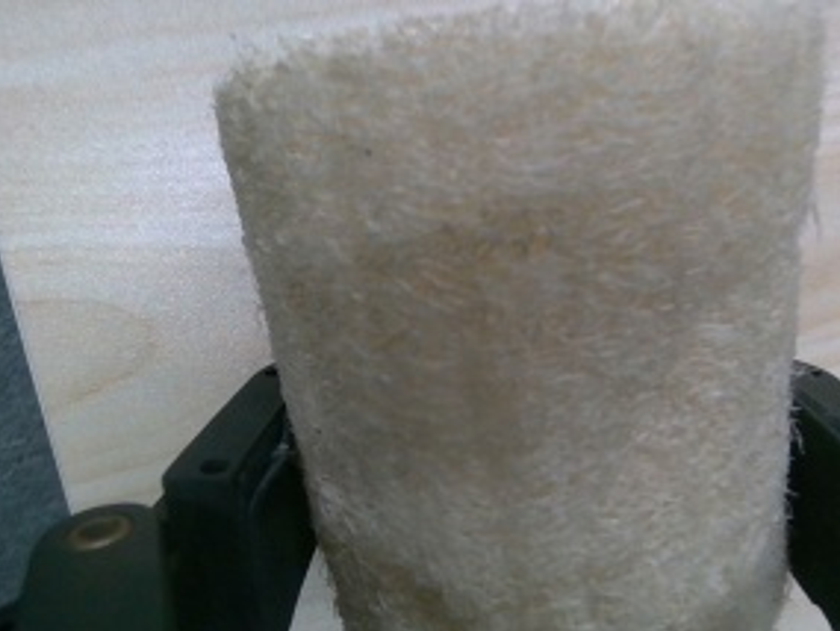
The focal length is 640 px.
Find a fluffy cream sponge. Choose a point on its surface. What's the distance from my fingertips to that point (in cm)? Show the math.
Where the fingertips would meet: at (529, 396), depth ~ 11.4 cm
Fluffy cream sponge: at (523, 169), depth ~ 5.0 cm
Ahead = object depth - fingertip depth = 5.0 - 11.4 = -6.4 cm
Right of the fingertips ~ -0.6 cm
Down from the fingertips ~ -2.2 cm
Distance = sqrt(ahead**2 + right**2 + down**2) = sqrt((-6.4)**2 + (-0.6)**2 + (-2.2)**2) = 6.8 cm
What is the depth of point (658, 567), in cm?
6.4
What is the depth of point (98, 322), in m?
0.12
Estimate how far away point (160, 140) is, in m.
0.11
